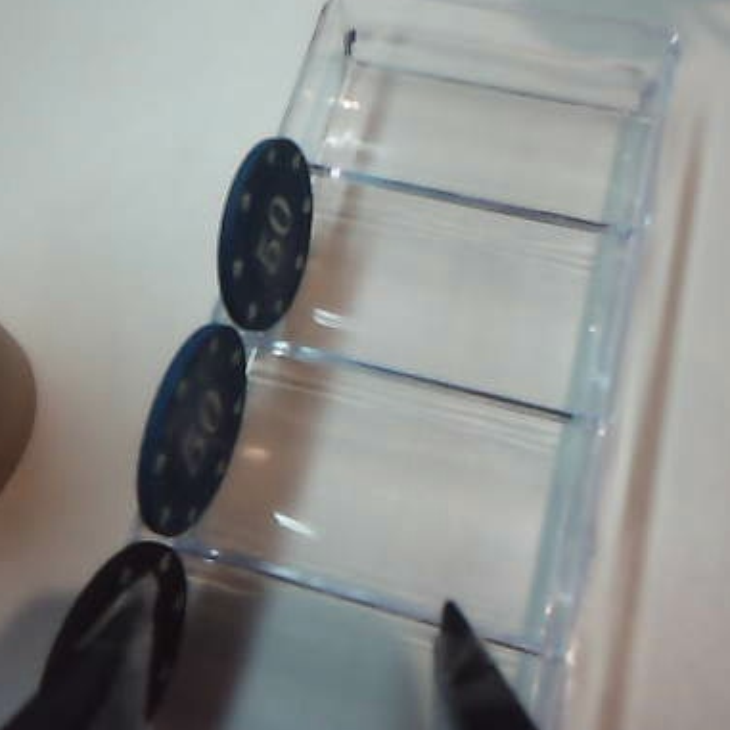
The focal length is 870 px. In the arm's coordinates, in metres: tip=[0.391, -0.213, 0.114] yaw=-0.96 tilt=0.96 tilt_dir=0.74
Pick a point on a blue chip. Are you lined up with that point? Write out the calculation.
Blue chip: at (269, 209)
Where the gripper would land if lowered vertically: (384, 663)
Error right in the image ≈ -0.019 m
Error up in the image ≈ 0.078 m
Image right, in the arm's axes = (cos(yaw), sin(yaw)) = (cos(-0.96), sin(-0.96)) = (0.574, -0.819)
Image up, in the arm's axes = (-sin(yaw), cos(yaw)) = (0.819, 0.574)
Move = error right × image right + error up × image up = -0.019 × (0.574, -0.819) + 0.078 × (0.819, 0.574) = (0.053, 0.060) m
Target = tip + move = (0.391, -0.213) + (0.053, 0.060) = (0.444, -0.153) m
Distance to move = √(0.053² + 0.060²) = 0.080 m
Lined up (within 0.02 m)? 0.080 ≥ 0.02, so no
